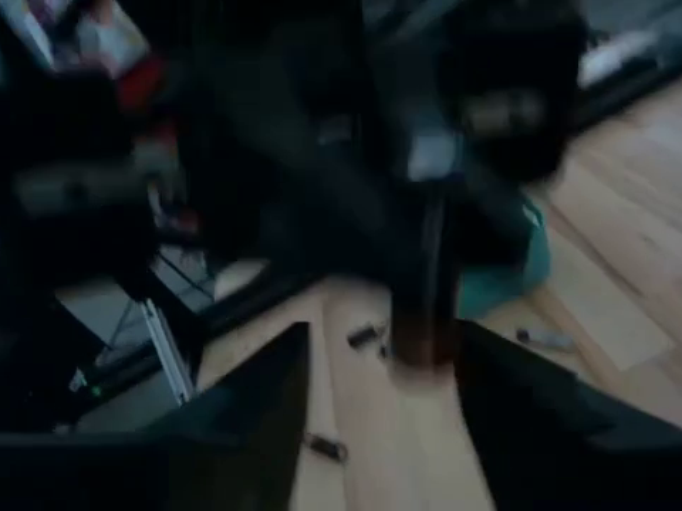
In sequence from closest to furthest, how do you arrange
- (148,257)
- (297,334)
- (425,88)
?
(297,334)
(425,88)
(148,257)

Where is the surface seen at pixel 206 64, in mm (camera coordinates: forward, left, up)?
(114, 33, 47)

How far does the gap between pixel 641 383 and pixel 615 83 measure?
1.382 feet

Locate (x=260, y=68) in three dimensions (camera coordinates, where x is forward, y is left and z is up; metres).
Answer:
(0.117, 0.021, 0.047)

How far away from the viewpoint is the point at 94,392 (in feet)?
2.330

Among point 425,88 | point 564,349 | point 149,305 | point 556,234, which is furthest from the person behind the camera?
point 149,305

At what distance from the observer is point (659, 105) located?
529 mm

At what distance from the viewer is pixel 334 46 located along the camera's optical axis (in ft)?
0.466

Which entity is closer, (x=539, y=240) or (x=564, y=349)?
(x=564, y=349)

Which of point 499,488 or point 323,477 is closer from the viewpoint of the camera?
point 499,488

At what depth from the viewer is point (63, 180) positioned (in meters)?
0.128

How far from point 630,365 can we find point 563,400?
12.65 inches

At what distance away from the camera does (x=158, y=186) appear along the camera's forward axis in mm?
139

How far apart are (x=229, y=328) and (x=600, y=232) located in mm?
479

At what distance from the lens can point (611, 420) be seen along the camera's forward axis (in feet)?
0.200

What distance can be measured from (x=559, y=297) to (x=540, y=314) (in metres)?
0.023

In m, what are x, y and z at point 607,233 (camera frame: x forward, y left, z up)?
(0.431, -0.247, 0.020)

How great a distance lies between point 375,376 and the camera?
45.0 cm

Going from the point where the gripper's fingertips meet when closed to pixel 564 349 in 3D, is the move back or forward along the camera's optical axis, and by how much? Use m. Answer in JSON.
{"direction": "forward", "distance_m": 0.257}

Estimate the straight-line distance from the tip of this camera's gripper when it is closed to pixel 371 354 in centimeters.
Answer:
37.8

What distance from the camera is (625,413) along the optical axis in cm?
6.3

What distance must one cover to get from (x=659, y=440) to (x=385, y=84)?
0.316 ft

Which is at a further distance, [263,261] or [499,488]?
[263,261]

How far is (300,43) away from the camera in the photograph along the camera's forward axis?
5.54 inches

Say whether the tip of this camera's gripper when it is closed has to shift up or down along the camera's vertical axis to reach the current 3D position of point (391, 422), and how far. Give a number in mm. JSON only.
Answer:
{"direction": "down", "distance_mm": 126}

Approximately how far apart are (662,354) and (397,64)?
31.6 centimetres

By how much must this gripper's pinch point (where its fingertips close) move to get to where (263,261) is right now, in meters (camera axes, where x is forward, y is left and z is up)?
(0.014, 0.029, 0.018)
